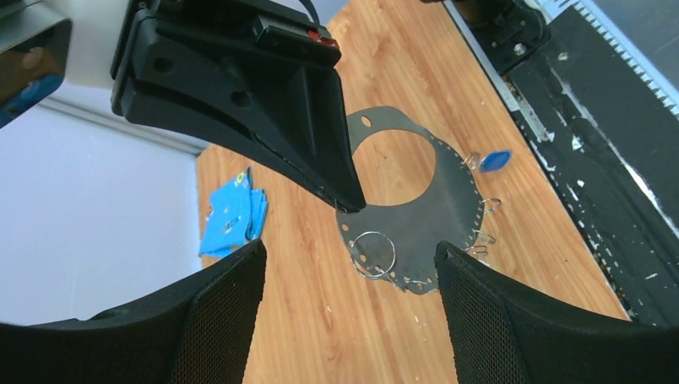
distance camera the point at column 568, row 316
Around 2.8in
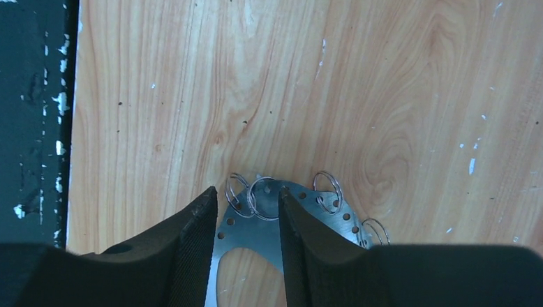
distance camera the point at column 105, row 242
Around 6.3in
